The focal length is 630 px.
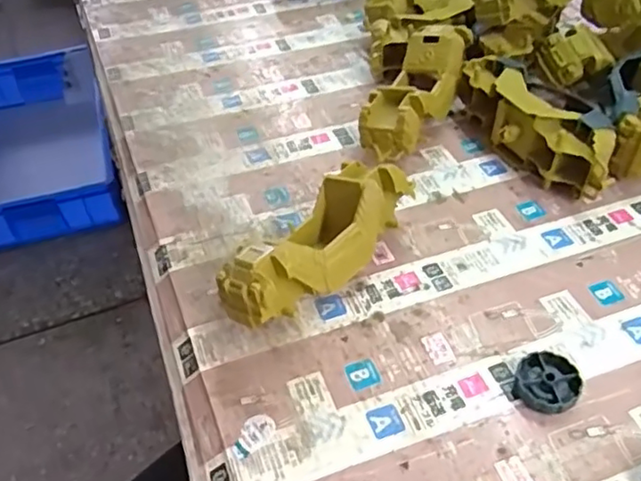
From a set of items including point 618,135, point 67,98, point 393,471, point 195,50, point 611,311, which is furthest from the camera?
point 67,98

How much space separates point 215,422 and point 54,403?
95.3cm

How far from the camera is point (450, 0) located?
695 mm

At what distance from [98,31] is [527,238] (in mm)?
573

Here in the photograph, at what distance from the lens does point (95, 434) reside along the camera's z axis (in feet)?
3.695

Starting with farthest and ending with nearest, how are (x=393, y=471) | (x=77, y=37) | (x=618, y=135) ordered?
1. (x=77, y=37)
2. (x=618, y=135)
3. (x=393, y=471)

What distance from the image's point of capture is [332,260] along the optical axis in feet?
1.403

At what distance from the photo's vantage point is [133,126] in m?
0.618

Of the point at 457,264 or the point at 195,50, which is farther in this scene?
the point at 195,50

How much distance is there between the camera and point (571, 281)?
46.1cm

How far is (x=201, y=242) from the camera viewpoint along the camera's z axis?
1.644 feet

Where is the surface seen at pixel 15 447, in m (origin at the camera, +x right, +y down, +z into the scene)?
(-0.560, 0.380, 1.152)

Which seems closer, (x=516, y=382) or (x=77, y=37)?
(x=516, y=382)

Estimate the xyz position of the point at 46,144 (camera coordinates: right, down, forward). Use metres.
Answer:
(-0.776, -0.271, 1.777)

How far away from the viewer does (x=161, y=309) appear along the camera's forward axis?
0.467 meters

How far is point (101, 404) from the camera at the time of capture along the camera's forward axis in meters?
1.194

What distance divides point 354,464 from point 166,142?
361mm

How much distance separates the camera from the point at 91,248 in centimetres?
146.2

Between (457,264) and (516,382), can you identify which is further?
(457,264)

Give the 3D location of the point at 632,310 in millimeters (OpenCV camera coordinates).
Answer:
(220, 49, 442)

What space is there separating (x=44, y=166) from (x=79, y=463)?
2.861ft

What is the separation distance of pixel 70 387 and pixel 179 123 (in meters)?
0.810

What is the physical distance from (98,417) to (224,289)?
33.89 inches
